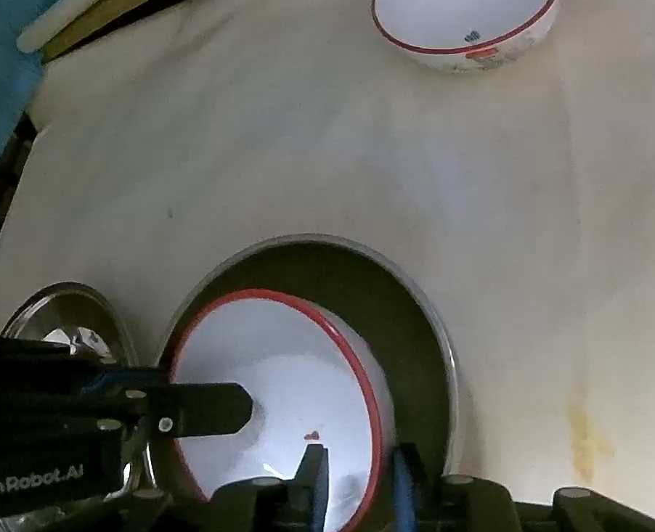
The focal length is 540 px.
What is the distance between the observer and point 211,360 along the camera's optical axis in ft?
0.58

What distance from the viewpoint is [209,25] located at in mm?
333

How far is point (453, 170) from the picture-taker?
21.8cm

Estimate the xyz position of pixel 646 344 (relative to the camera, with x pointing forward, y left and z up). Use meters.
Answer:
(0.160, -0.108, -0.024)

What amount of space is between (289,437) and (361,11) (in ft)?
0.73

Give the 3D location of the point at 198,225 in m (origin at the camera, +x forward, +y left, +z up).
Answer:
(0.282, 0.068, 0.022)

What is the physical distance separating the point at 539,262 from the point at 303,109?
0.474 feet

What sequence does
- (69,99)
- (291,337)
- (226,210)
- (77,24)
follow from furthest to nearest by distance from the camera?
(69,99) → (77,24) → (226,210) → (291,337)

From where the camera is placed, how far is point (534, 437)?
0.17 meters

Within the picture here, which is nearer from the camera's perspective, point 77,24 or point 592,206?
point 592,206

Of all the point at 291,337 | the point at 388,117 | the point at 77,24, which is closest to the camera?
the point at 291,337

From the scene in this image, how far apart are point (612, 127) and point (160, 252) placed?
233mm

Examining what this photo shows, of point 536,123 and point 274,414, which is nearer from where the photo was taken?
point 274,414

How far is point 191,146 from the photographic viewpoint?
304 millimetres

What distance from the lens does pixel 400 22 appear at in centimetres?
23.2

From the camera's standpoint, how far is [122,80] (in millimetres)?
368

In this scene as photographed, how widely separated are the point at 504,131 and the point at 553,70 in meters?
0.04

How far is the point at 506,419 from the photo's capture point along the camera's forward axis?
0.17 metres

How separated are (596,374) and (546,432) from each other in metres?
0.03

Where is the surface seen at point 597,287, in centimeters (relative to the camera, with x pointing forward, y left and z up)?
(17.4, -9.5, -0.6)

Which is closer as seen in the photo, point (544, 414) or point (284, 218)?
point (544, 414)

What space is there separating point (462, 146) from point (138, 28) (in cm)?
26.4

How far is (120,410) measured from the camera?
15.0cm
